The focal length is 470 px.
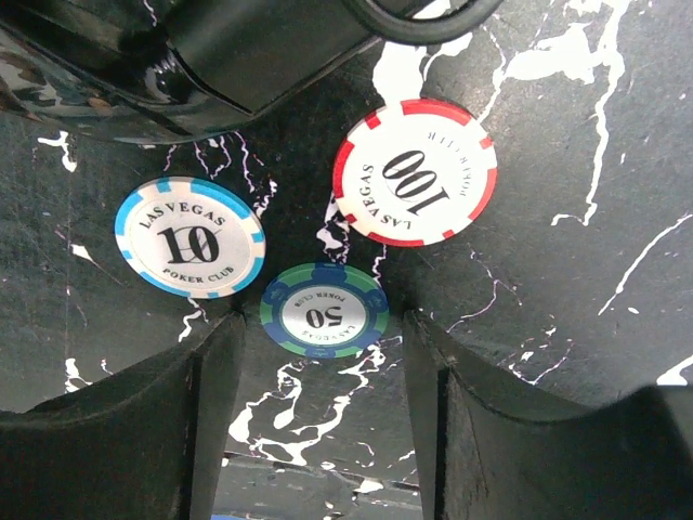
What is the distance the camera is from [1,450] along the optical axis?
0.047m

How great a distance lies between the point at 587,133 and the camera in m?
0.110

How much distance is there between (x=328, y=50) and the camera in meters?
0.080

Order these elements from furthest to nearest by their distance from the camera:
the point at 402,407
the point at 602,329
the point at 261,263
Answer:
the point at 402,407 > the point at 602,329 > the point at 261,263

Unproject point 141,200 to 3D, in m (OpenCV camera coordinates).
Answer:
(-0.052, -0.015, 0.119)

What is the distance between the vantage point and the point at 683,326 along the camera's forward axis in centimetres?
15.4

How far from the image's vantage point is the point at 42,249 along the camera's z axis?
131 mm

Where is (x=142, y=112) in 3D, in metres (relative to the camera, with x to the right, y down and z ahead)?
(-0.034, -0.025, 0.079)

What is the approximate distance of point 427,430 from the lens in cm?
10.7

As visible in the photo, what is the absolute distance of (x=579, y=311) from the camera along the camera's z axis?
0.149 m

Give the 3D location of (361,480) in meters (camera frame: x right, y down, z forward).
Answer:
(0.007, 0.106, 0.225)

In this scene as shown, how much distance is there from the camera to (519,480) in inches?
2.20

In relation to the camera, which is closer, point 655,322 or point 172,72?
point 172,72

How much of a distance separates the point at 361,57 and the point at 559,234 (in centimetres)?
7.3

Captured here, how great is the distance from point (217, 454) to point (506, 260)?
0.311 feet

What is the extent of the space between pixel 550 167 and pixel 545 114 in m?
0.015

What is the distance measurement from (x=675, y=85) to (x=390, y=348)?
107 millimetres

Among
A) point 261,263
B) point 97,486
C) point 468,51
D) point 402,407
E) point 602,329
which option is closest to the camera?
point 97,486

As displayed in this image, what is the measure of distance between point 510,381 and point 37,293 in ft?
0.452

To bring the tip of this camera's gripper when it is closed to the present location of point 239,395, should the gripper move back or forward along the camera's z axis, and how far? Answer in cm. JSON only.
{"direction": "forward", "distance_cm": 2.9}

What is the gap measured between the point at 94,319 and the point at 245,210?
0.228ft

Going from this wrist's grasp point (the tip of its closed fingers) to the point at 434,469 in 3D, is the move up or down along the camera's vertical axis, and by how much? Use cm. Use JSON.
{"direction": "down", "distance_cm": 2.5}

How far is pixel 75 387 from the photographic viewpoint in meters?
0.174

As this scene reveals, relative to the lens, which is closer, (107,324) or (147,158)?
(147,158)

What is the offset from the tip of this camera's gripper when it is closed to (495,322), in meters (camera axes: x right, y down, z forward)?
(0.057, 0.001, 0.003)

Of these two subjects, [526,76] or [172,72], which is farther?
[526,76]

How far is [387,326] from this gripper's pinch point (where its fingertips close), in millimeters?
22
